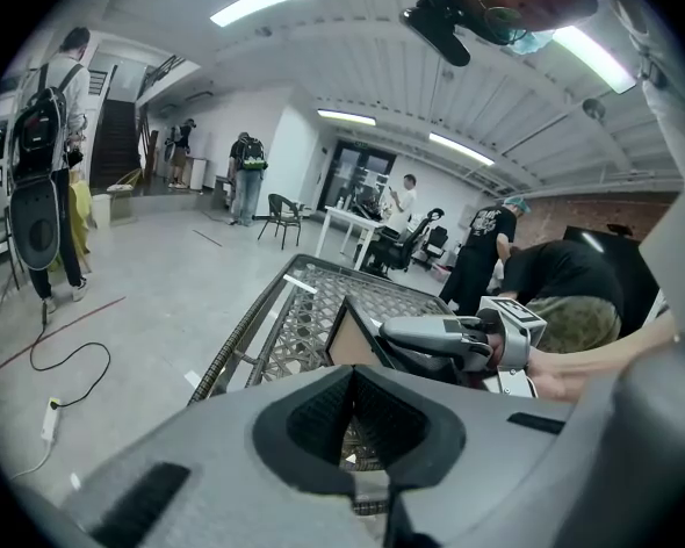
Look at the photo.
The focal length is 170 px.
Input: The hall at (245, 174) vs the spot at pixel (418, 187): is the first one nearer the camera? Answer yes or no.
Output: Yes
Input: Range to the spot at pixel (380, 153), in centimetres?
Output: I'd say 418.5 cm.
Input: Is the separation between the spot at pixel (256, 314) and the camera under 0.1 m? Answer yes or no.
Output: No
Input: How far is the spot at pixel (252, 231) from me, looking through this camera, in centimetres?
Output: The spot at pixel (252, 231) sits about 262.6 cm away.
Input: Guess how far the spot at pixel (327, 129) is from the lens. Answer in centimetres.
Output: 390.2 cm, roughly.
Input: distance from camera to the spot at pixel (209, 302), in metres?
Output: I'd estimate 1.085 m.
